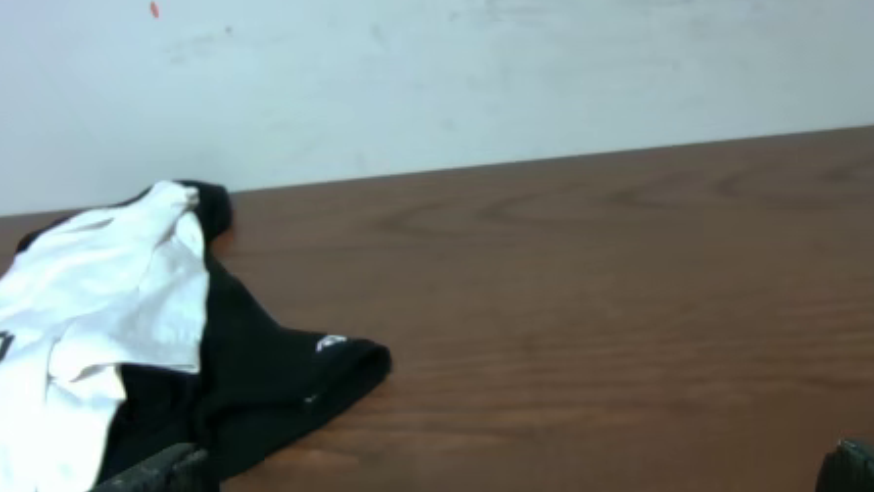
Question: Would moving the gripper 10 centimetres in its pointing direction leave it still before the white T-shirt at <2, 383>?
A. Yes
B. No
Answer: A

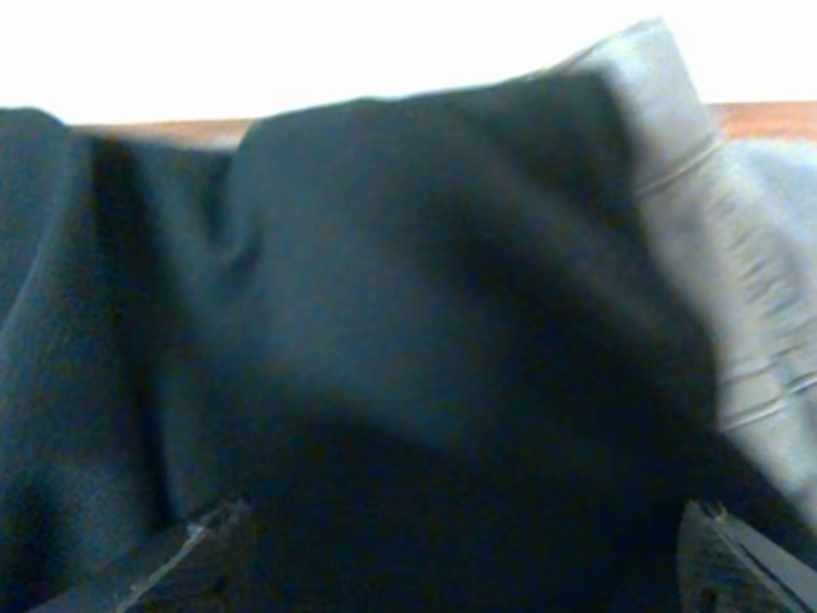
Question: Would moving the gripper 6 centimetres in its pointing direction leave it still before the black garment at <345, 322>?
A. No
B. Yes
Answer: A

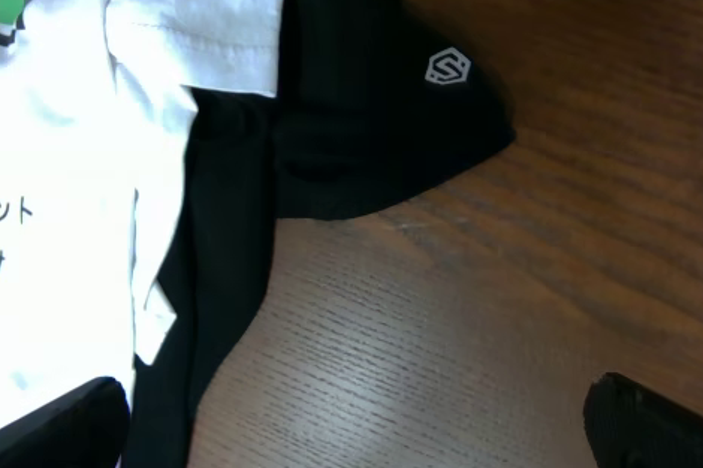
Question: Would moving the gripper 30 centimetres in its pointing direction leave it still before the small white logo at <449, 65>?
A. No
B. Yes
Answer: A

